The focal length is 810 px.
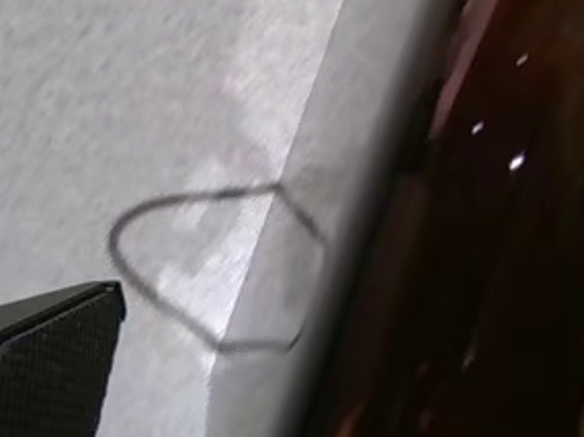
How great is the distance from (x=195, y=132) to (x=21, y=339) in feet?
1.283

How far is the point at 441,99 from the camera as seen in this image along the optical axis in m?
0.142

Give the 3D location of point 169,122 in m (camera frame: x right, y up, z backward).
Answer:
(-0.070, 0.055, -0.473)

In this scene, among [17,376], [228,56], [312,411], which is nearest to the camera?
[17,376]

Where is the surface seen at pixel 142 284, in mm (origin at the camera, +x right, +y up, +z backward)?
(-86, -38, -479)

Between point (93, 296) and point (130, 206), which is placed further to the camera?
point (130, 206)

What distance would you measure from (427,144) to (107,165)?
354 mm

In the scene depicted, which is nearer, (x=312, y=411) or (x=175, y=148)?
(x=312, y=411)

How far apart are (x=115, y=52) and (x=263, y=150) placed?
0.325 feet

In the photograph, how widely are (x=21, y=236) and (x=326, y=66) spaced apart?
19.8cm

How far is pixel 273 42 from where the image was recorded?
0.473 meters

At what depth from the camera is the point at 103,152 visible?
470 millimetres

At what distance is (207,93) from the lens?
1.554ft

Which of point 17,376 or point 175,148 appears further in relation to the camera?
point 175,148

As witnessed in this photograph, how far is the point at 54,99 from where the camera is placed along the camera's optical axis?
46.6cm

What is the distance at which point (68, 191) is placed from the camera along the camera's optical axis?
469 mm

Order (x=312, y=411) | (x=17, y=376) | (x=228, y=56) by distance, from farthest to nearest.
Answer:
(x=228, y=56) > (x=312, y=411) > (x=17, y=376)

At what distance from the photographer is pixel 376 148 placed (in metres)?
0.157

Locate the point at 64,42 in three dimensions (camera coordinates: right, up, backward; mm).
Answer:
(-126, 99, -466)

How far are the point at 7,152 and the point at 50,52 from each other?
0.200 feet

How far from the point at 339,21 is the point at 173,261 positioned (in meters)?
0.170

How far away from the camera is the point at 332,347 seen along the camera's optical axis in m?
0.145

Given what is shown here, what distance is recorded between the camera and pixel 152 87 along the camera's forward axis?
1.545 feet
